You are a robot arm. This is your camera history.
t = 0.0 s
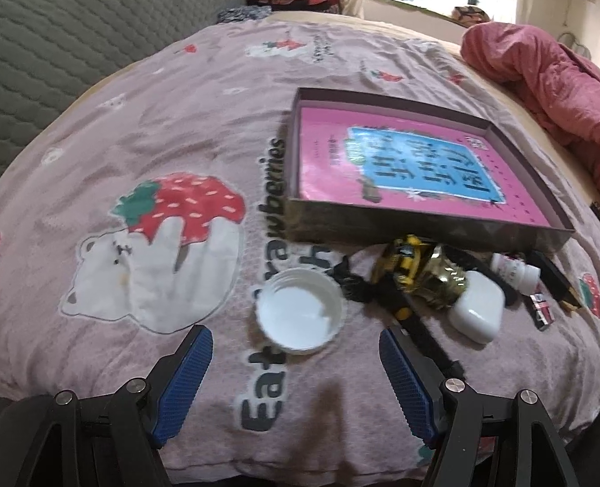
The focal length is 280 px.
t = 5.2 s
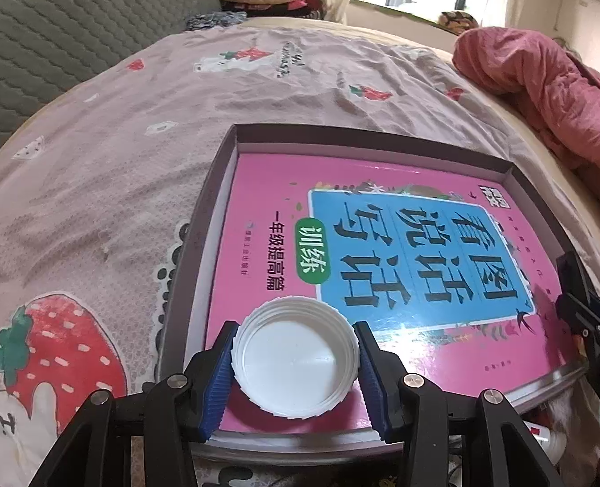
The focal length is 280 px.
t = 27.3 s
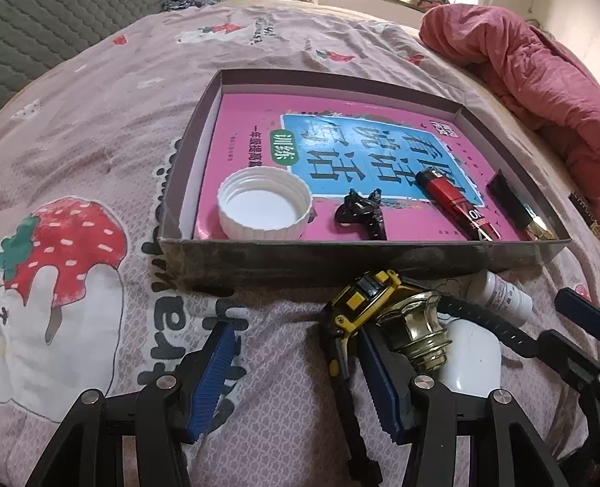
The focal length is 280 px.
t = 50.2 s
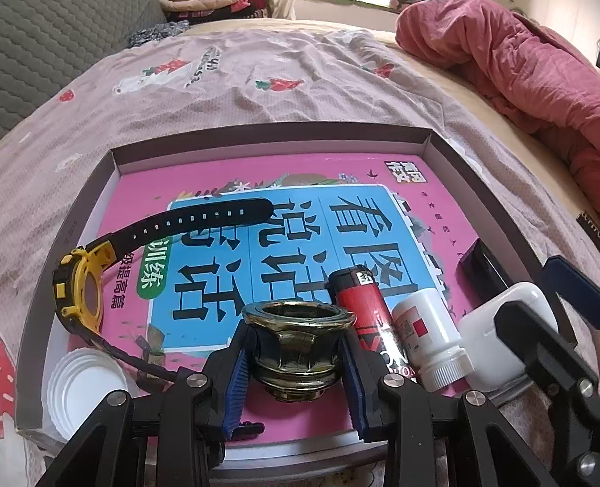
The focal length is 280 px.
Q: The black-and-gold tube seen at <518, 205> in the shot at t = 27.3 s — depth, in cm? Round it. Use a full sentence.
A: The black-and-gold tube seen at <518, 205> in the shot at t = 27.3 s appears at a camera distance of 18 cm.
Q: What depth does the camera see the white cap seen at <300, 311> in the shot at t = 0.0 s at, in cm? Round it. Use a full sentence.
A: Relative to the camera, the white cap seen at <300, 311> in the shot at t = 0.0 s sits at a depth of 16 cm.
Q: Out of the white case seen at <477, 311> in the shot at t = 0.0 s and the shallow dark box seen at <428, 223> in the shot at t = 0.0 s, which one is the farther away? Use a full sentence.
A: Between the white case seen at <477, 311> in the shot at t = 0.0 s and the shallow dark box seen at <428, 223> in the shot at t = 0.0 s, the one lying at greater depth is the shallow dark box.
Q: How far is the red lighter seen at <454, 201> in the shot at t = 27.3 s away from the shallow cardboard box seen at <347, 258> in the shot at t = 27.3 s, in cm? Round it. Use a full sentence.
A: Measured point to point, the red lighter seen at <454, 201> in the shot at t = 27.3 s and the shallow cardboard box seen at <347, 258> in the shot at t = 27.3 s are 11 cm apart.
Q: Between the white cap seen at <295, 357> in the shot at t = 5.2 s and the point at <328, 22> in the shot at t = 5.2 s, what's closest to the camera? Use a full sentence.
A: From the camera's viewpoint, the closer of the white cap seen at <295, 357> in the shot at t = 5.2 s and the point at <328, 22> in the shot at t = 5.2 s is the white cap seen at <295, 357> in the shot at t = 5.2 s.
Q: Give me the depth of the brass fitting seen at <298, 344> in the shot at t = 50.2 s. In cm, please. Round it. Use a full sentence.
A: Along the camera's viewing axis, the brass fitting seen at <298, 344> in the shot at t = 50.2 s is 10 cm out.
